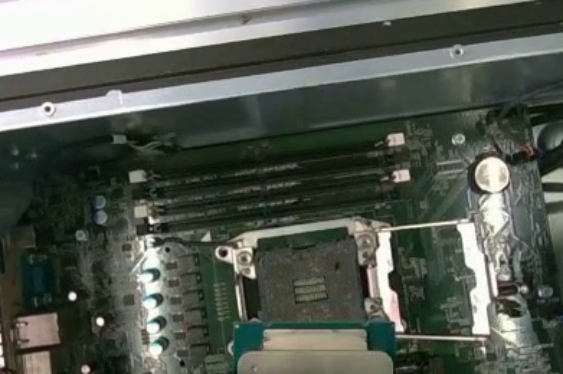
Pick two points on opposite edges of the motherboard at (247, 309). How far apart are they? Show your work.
Physical size: about 30.2 cm
Opposite edges: (16, 332), (555, 279)
Size in the image = sqrt((555 - 16)^2 + (332 - 279)^2) = 542 px
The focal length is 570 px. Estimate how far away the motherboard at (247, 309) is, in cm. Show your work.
Distance from the camera = focal length * physical size / size in the image = 570 * 30.2 / 542 = 31.8 cm
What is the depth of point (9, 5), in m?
0.373
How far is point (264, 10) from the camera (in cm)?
37.0
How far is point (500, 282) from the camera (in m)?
0.325
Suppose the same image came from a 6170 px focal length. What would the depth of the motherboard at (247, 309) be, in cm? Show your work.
Distance from the camera = focal length * physical size / size in the image = 6170 * 30.2 / 542 = 343.8 cm
